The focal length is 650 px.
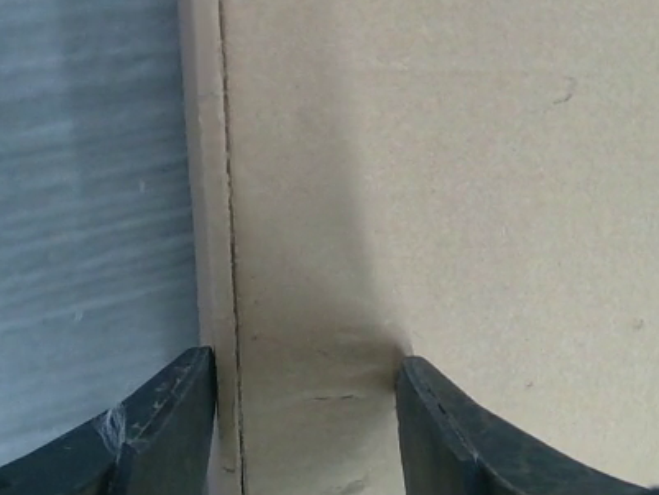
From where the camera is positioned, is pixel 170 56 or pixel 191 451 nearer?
pixel 191 451

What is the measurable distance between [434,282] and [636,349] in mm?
60

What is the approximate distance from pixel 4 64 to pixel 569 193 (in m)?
0.148

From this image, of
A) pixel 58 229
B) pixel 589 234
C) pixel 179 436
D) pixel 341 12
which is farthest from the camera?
pixel 58 229

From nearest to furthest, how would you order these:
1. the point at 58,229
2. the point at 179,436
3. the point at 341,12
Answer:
1. the point at 179,436
2. the point at 341,12
3. the point at 58,229

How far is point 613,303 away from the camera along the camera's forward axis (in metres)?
0.159

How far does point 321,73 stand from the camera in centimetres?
13.3

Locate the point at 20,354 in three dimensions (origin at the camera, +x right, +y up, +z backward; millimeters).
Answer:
(-90, -31, -182)

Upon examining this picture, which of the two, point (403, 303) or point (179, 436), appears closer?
point (179, 436)

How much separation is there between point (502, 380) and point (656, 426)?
0.163ft

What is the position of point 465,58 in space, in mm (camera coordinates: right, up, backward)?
(29, 40, -140)

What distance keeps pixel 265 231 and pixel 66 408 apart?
0.323 ft

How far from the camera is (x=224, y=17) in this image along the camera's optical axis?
0.416 feet

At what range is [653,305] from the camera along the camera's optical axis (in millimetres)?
162

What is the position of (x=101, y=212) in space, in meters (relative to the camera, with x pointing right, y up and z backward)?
(-0.065, 0.010, -0.183)

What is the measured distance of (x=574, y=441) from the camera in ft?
0.536

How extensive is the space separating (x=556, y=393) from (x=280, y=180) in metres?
0.087

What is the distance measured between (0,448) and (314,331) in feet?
0.366

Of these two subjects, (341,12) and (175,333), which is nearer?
(341,12)

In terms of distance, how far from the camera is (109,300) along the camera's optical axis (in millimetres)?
187

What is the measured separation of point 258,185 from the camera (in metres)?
0.133

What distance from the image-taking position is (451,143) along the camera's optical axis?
0.142m

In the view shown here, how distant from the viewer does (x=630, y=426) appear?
0.547 ft
